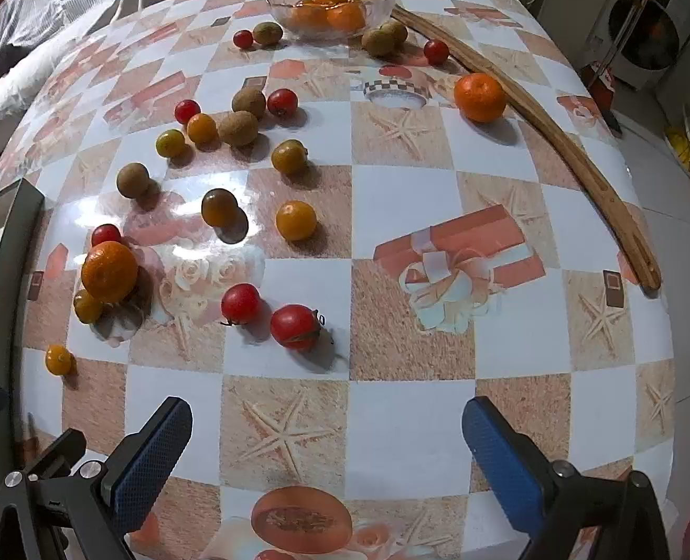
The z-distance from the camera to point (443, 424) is 14.6 cm.
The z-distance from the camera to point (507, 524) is 12.4 cm.
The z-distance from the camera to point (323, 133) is 20.3 cm.
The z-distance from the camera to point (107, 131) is 22.1 cm.
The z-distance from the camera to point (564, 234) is 17.8 cm.
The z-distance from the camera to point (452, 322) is 16.2 cm.
